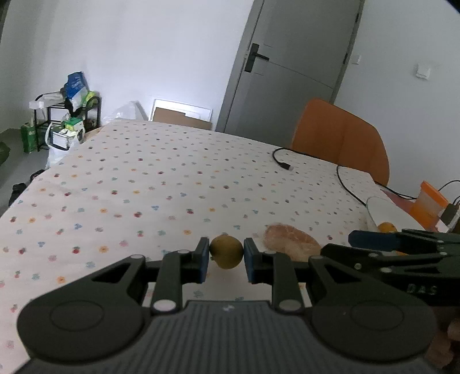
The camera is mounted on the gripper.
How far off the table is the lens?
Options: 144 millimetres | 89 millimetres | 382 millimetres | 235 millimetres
144 millimetres
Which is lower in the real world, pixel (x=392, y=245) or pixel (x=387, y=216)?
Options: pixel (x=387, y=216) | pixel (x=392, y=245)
pixel (x=387, y=216)
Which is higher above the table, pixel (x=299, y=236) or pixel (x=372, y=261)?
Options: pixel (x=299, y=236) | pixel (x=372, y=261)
pixel (x=372, y=261)
